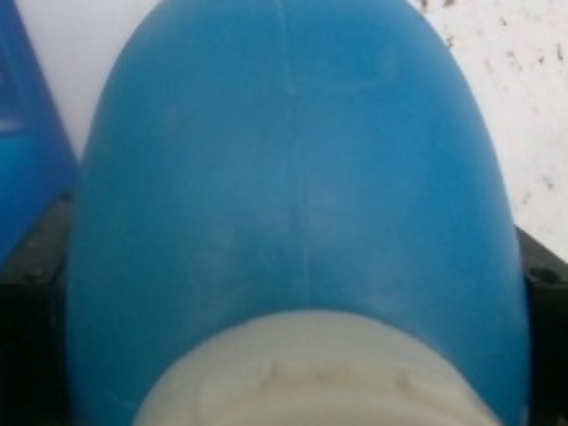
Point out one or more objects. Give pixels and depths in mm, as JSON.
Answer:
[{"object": "bottle", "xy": [293, 161], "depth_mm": 72}]

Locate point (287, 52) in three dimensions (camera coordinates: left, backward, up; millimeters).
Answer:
(0, -78, 22)

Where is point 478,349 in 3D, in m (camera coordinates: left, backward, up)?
(-0.024, -0.074, -0.017)

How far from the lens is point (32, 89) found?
24.9cm

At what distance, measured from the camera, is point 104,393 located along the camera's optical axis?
70 mm

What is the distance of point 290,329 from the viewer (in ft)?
0.204

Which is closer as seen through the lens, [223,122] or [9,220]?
[223,122]

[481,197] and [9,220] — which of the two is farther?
[9,220]

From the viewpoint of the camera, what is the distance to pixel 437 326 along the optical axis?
72mm

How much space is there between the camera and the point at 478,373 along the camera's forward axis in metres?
0.074

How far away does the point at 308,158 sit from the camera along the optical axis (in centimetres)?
7.2

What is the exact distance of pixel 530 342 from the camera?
0.085m

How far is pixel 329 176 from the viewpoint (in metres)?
0.072

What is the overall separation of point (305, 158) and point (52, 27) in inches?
9.69

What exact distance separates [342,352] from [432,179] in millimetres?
29

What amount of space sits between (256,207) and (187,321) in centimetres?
1.6
